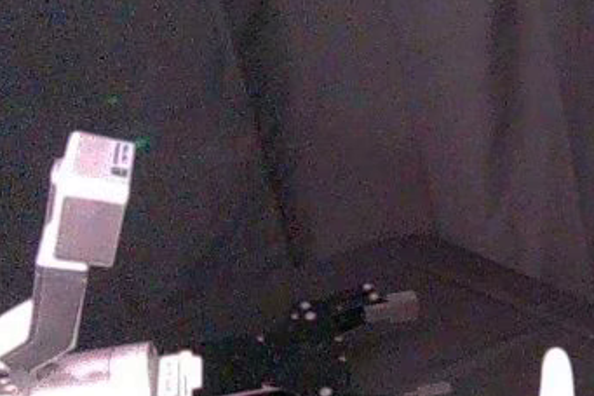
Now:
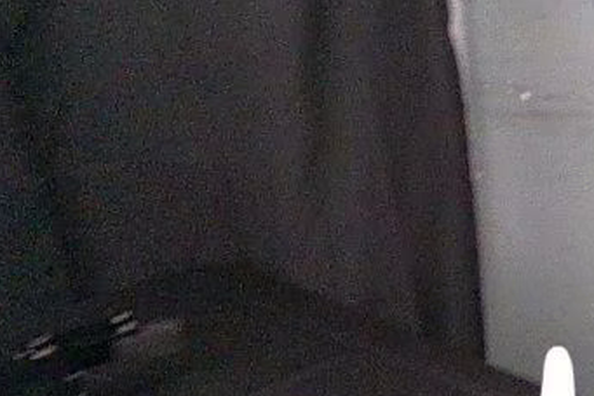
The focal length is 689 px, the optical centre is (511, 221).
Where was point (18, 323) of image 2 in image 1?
[250, 285]
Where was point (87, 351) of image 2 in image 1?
[346, 315]
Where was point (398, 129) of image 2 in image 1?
[581, 106]
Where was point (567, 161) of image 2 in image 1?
out of view
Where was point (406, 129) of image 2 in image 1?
[589, 106]
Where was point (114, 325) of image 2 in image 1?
[365, 293]
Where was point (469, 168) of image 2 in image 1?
out of view
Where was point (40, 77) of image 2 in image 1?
[269, 65]
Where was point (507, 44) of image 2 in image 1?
out of view
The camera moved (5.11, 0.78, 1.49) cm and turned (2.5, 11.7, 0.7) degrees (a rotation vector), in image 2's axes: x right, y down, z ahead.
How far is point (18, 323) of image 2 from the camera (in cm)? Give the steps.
Match in image 1: (250, 285)
Lens distortion: too large to triangulate
Estimated depth ≈ 71.3 cm
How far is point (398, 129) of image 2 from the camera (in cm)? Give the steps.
Match in image 1: (581, 106)
Lens distortion: small
Without the rotation = (581, 106) rotated by (-2.5, -11.7, -0.7) degrees = (439, 137)
Disparity in x = 439 - 398 = 41 px
Pixels from centre = 439 - 511 = -72 px
Depth = (focal length · move right - pixels from centre · move ahead) / disparity = (689 · 5.11 - (-72) · 1.49) / 41 = (3520.79 - (-107.28)) / 41 = 3628.07 / 41 = 88.5 cm
